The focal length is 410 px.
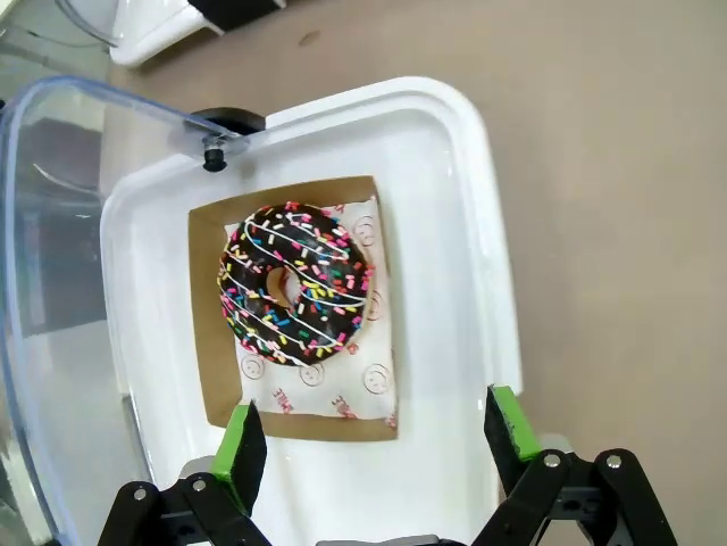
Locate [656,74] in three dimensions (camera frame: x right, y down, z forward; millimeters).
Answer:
(184, -127, 187)

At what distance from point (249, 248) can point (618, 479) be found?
0.204 m

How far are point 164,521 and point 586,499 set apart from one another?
0.109 m

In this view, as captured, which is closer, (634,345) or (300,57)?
(634,345)

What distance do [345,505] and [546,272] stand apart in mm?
200

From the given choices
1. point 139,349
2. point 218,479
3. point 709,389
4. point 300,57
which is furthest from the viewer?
point 139,349

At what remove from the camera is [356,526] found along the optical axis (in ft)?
0.824

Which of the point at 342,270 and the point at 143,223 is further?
the point at 143,223

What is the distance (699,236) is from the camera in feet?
0.605

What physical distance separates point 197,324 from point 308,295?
89 millimetres

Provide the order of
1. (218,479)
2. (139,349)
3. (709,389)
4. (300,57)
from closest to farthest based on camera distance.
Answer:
(218,479)
(709,389)
(300,57)
(139,349)

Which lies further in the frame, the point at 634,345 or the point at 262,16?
the point at 262,16

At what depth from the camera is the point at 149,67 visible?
31.2 centimetres

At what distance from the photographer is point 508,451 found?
10.8 centimetres

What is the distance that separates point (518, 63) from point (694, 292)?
0.575 ft

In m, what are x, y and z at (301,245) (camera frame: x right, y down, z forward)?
(-0.032, -0.017, 0.215)

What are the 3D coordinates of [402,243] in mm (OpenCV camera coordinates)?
(23, -20, 236)

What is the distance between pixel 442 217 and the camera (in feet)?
0.744

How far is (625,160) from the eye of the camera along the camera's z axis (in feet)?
0.651

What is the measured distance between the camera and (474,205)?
205mm

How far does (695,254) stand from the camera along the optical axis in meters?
0.185

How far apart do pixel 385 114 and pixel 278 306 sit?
0.410ft

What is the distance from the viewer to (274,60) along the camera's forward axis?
0.268 metres
